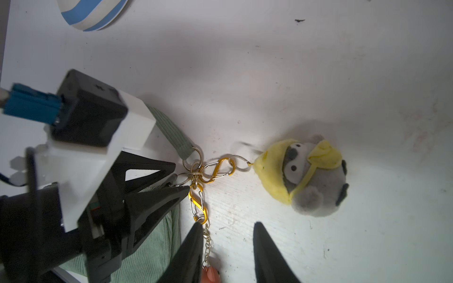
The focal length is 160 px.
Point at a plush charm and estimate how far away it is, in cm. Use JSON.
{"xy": [301, 170], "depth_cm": 13.3}
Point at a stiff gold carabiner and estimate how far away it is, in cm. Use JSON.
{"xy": [219, 161], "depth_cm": 20.7}
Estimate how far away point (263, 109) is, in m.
0.192
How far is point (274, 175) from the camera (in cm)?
14.3
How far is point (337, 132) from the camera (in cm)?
17.0
